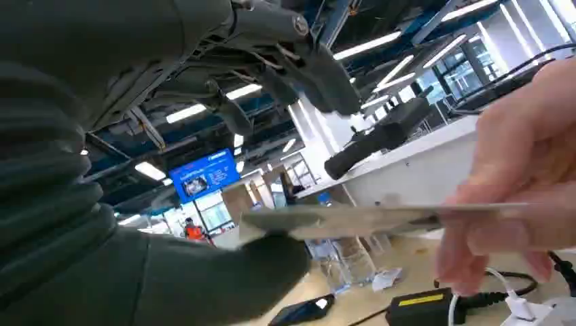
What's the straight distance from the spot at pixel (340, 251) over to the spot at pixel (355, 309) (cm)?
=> 12.7 centimeters
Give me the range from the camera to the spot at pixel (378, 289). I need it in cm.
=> 58.1 centimeters
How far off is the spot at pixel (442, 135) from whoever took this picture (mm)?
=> 298 millimeters
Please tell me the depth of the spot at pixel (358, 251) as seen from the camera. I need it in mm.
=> 658 millimeters
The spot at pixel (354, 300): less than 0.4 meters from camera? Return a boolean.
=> false
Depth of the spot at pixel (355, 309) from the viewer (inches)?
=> 21.7 inches
